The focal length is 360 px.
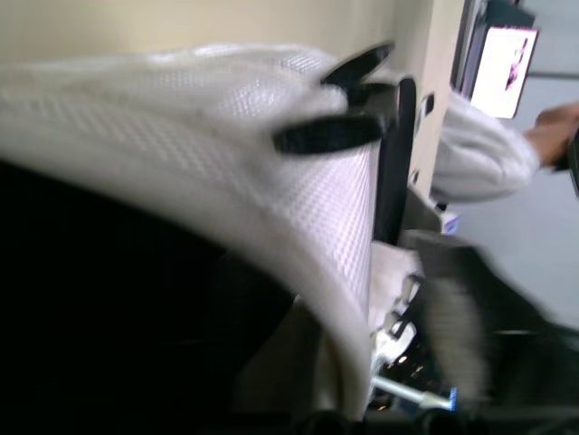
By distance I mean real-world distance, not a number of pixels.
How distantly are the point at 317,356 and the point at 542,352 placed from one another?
2.20 inches

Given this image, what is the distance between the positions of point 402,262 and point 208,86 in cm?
14.6

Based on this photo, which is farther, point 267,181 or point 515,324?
point 515,324

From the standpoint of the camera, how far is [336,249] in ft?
0.21

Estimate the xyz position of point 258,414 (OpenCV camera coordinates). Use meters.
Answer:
(-0.005, 0.029, 0.053)

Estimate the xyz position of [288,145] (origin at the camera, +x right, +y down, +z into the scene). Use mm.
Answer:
(0, -14, 68)

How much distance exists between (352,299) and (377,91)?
5.6cm

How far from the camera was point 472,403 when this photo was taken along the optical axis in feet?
0.28

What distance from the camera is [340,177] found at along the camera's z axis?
0.07 meters

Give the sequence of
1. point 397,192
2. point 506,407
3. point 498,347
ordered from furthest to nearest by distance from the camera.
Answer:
point 397,192, point 498,347, point 506,407

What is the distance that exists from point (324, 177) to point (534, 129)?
1.08m

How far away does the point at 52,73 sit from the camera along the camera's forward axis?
0.07 m

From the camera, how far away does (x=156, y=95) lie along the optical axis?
7.1 cm

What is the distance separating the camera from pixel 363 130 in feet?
0.24

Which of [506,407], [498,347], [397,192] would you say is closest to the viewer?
[506,407]

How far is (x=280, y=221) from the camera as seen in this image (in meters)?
0.06

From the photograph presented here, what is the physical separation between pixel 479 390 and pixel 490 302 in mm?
23

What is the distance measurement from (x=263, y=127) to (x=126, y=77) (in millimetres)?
30

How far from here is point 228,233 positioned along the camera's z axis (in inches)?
2.37

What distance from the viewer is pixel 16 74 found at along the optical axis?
72 millimetres

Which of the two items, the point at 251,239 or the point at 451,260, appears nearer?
the point at 251,239

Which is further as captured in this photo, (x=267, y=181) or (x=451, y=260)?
(x=451, y=260)

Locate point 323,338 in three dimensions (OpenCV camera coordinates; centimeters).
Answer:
(0.6, 2.3, 6.8)
